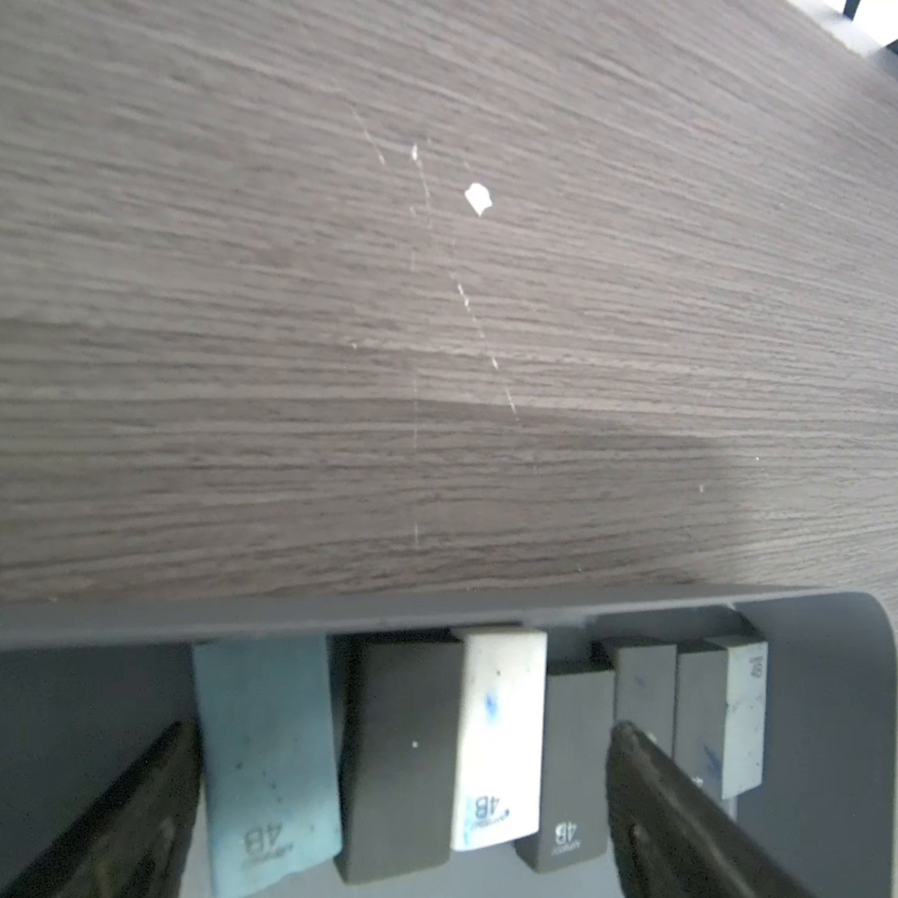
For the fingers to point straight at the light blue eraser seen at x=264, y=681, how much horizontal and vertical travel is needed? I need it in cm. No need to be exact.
Left by 3 cm, then up by 1 cm.
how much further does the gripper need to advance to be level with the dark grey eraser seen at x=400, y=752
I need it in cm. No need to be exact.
1 cm.
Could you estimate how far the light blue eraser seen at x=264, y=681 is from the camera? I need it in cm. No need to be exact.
10 cm.
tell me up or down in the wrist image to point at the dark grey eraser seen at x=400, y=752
Down.
